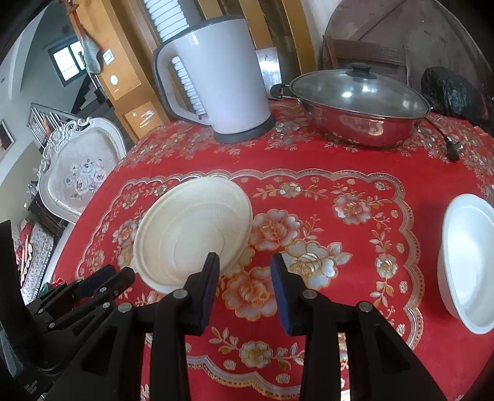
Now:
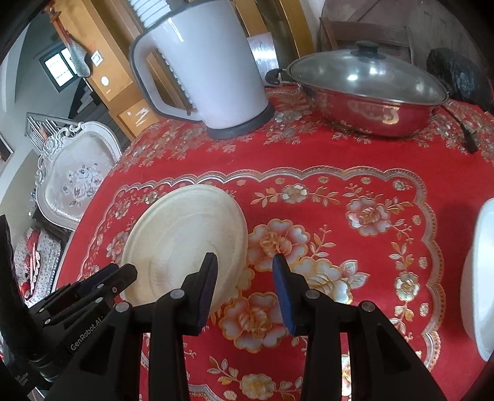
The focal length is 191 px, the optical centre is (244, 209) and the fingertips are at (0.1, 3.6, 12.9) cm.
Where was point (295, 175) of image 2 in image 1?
[291, 175]
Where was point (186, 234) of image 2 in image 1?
[195, 219]
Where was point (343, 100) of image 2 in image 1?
[335, 115]
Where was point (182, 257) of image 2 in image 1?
[190, 240]
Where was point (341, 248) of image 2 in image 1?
[328, 233]
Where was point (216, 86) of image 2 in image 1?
[227, 95]
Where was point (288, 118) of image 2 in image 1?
[288, 128]
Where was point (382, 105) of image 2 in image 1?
[369, 119]
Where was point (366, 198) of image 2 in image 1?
[350, 195]
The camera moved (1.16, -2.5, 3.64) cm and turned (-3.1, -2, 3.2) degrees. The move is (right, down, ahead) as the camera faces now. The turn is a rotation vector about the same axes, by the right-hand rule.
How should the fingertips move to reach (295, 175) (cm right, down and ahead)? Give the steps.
Match in image 1: (291, 175)
Lens distortion: small
With the camera's turn undone = (291, 175) rotated by (3.1, 2, -3.2) degrees = (296, 161)
Parallax in y = 161 - 175 = -14 px
Pixels from centre = 161 - 209 = -48 px
Depth = (focal length * move down - pixels from centre * move ahead) / parallax = (191 * (-2.5) - (-48) * 3.64) / (-14) = (-477.5 - (-174.72)) / (-14) = -302.78 / (-14) = 21.6 cm
Right of the camera ~ 5.9 cm
Down from the camera ~ -4.0 cm
From the fingertips = (right, down, depth) - fingertips = (5.9, -4.0, 21.6) - (0.1, 3.6, 12.9) = (5.8, -7.6, 8.7) cm
Would the fingertips close on that exact spot? no
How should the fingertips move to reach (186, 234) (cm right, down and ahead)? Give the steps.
Match in image 1: (195, 219)
Lens distortion: small
With the camera's turn undone = (195, 219) rotated by (3.1, 2, -3.2) degrees = (202, 211)
Parallax in y = 211 - 234 = -23 px
Pixels from centre = 211 - 209 = 2 px
Depth = (focal length * move down - pixels from centre * move ahead) / parallax = (191 * (-2.5) - 2 * 3.64) / (-23) = (-477.5 - 7.28) / (-23) = -484.78 / (-23) = 21.1 cm
Right of the camera ~ -6.7 cm
Down from the camera ~ 2.9 cm
From the fingertips = (right, down, depth) - fingertips = (-6.7, 2.9, 21.1) - (0.1, 3.6, 12.9) = (-6.8, -0.7, 8.2) cm
Would the fingertips close on that exact spot? no
